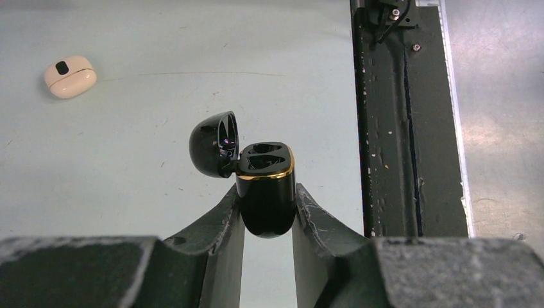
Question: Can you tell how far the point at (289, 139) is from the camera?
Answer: It's about 13.7 in away.

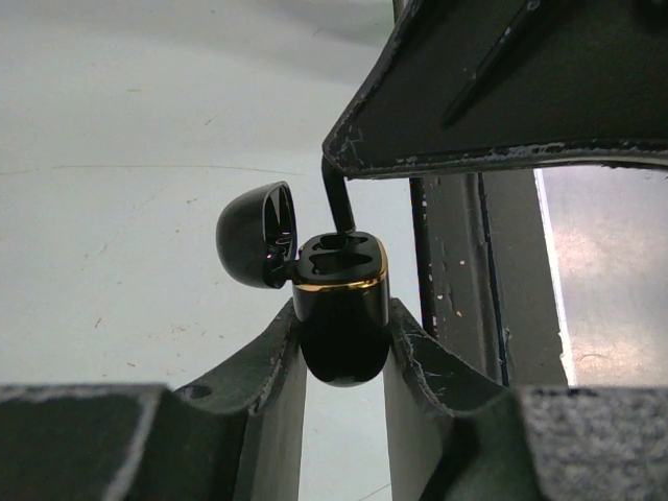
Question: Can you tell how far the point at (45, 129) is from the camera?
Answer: It's about 13.6 in away.

